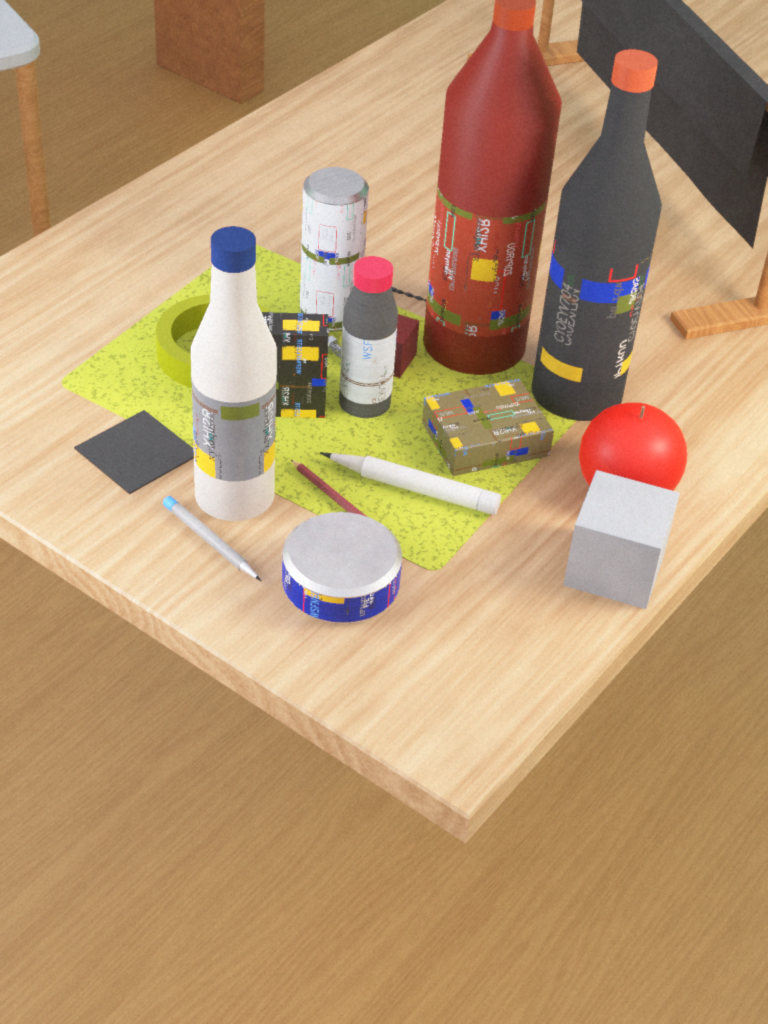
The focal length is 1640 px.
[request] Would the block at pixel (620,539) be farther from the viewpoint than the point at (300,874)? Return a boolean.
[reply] false
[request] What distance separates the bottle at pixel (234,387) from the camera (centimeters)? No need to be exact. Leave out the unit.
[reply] 114
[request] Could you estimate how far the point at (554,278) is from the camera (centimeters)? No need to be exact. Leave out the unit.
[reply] 127
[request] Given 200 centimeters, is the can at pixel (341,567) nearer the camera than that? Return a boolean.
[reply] true
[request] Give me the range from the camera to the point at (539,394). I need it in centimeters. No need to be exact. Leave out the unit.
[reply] 134
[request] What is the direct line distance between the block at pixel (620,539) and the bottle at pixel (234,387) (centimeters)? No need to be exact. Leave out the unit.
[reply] 29
